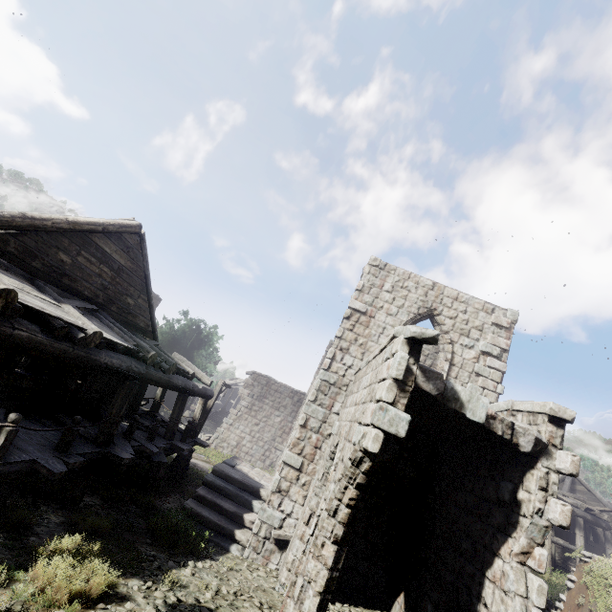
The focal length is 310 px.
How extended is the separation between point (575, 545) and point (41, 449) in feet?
107

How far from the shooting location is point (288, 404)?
2423 cm

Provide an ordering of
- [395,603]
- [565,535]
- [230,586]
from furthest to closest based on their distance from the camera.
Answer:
[565,535] > [395,603] > [230,586]

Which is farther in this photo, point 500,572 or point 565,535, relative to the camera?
point 565,535

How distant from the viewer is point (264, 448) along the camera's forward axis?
23.1 metres

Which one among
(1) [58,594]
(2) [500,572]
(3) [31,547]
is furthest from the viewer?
(2) [500,572]

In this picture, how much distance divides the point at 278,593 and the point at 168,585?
2.92 meters

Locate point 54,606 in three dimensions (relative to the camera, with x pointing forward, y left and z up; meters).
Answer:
(4.04, 3.32, -3.97)

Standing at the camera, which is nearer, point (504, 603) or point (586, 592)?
point (504, 603)

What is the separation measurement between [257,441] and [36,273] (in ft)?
63.7

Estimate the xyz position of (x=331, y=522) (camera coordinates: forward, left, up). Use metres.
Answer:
(5.20, -0.43, -3.68)

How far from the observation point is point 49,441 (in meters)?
7.00

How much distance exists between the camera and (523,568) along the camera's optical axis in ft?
17.5

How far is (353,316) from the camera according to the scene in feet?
38.1

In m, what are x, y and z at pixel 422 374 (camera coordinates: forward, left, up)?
(5.21, -1.98, -1.16)

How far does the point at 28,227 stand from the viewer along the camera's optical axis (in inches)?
277

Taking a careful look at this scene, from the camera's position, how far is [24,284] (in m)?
6.43

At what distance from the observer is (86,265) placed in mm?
8883

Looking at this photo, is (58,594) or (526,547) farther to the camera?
(526,547)

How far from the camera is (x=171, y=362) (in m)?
10.6

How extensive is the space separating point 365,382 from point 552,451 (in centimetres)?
372

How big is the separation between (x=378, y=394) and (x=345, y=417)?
3.64 metres

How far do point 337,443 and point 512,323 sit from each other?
8469 mm
